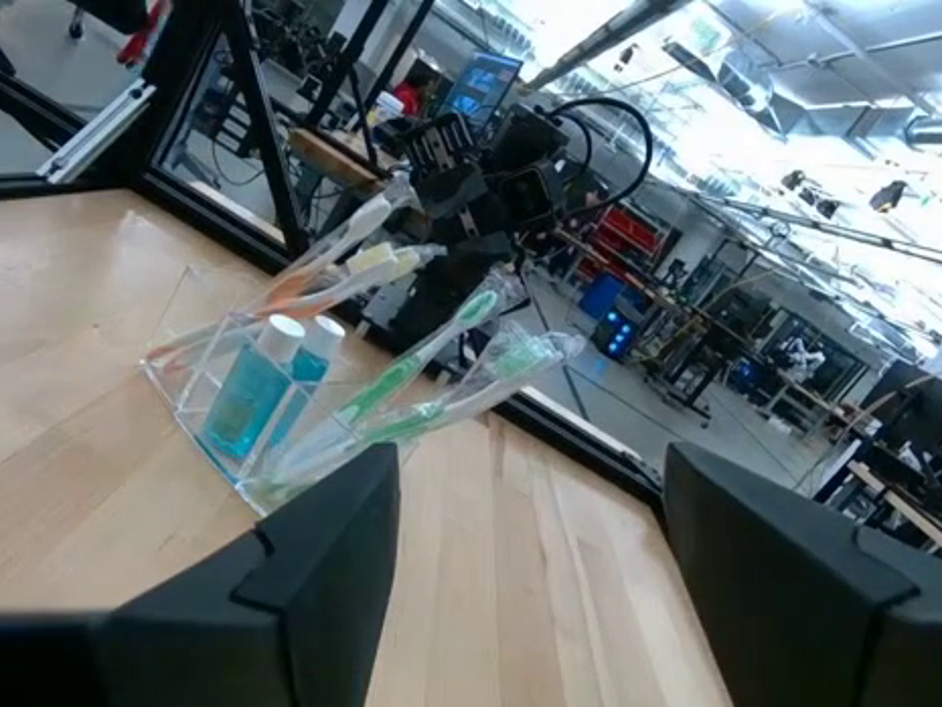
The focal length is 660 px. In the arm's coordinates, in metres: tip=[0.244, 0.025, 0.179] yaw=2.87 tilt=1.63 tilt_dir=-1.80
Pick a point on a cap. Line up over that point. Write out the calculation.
Cap: at (282, 335)
Spot straight below the gripper: below the picture
Offset right in the picture ~ -0.081 m
Offset up in the picture ~ 0.265 m
Picture right, in the arm's axes = (cos(yaw), sin(yaw)) = (cos(2.87), sin(2.87)) = (-0.963, 0.268)
Picture up, in the arm's axes = (-sin(yaw), cos(yaw)) = (-0.268, -0.963)
Move = offset right * picture right + offset up * picture up = -0.081 * (-0.963, 0.268) + 0.265 * (-0.268, -0.963) = (0.007, -0.277) m
New position = tip + move = (0.244, 0.025) + (0.007, -0.277) = (0.251, -0.252) m
Length of the move = sqrt(0.007**2 + (-0.277)**2) = 0.277 m
Lined up to begin with (within 0.02 m)? 0.277 >= 0.02, so no
